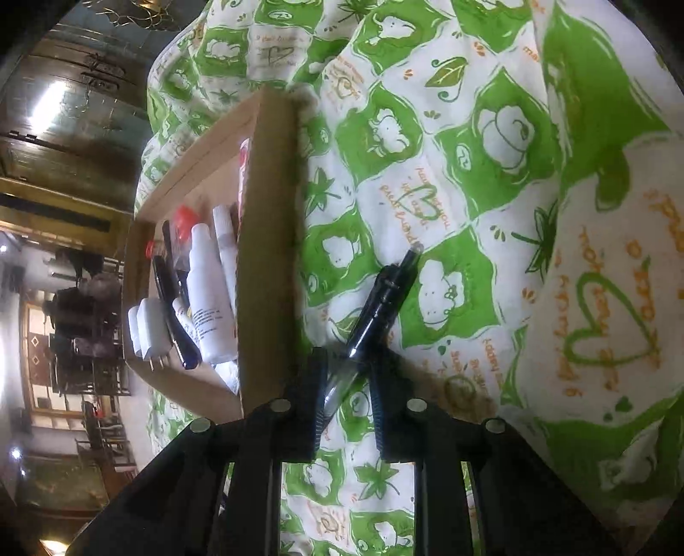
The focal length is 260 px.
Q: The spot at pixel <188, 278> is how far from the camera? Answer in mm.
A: 150 millimetres.
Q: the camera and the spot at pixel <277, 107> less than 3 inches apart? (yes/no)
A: No.
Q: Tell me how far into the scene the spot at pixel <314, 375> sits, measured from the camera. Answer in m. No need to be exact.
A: 0.10 metres.
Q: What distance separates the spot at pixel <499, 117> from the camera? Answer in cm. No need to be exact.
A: 6 centimetres.
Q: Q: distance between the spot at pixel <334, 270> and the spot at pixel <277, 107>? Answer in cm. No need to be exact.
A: 11 centimetres.
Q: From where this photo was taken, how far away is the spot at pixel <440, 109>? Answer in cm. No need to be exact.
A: 8 centimetres.
